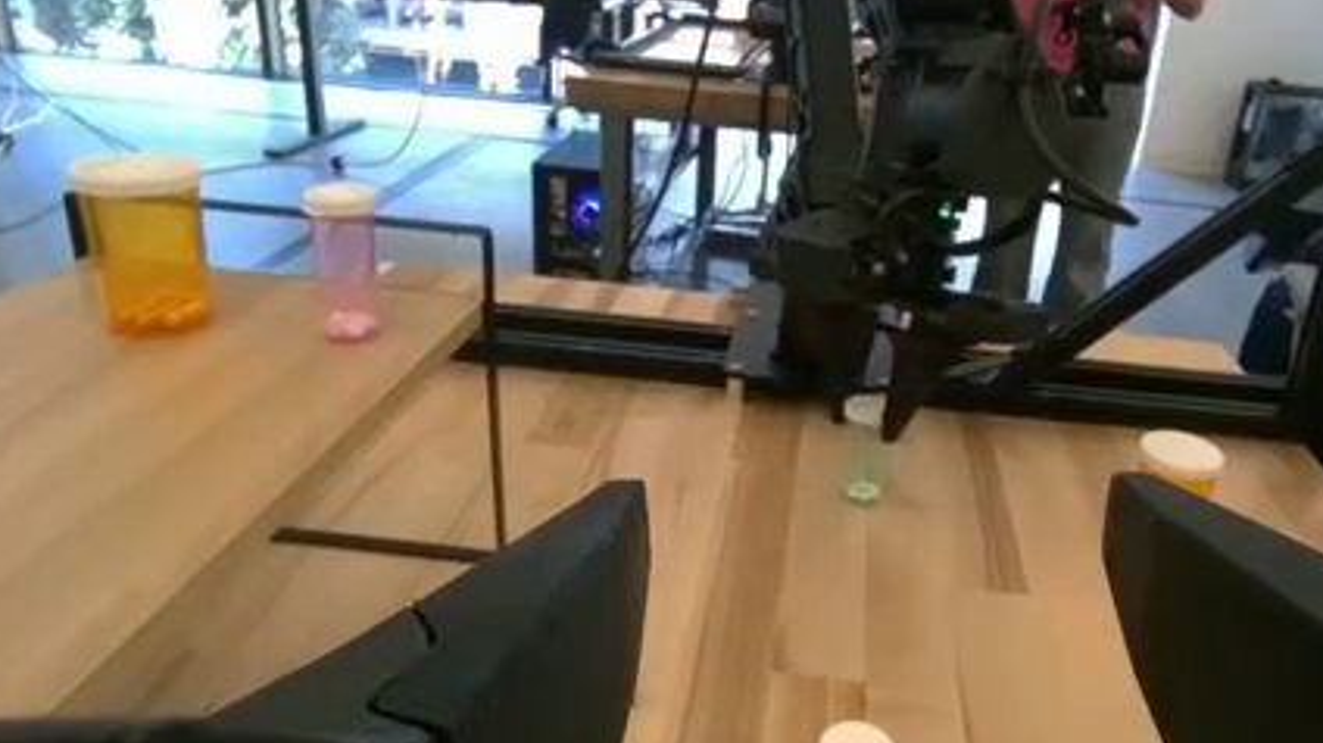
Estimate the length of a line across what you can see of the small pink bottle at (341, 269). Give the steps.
Physical size: about 6.5 cm
Opposite edges: (339, 182), (344, 341)
Size in the image = sqrt((344 - 339)^2 + (341 - 182)^2) = 159 px
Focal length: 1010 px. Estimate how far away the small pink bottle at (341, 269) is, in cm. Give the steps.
Distance = focal length * physical size / size in the image = 1010 * 6.5 / 159 = 41.3 cm
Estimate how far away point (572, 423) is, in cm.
68.0
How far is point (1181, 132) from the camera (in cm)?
505.0
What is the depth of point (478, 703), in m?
0.063
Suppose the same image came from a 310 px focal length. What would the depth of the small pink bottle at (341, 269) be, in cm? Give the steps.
Distance = focal length * physical size / size in the image = 310 * 6.5 / 159 = 12.7 cm
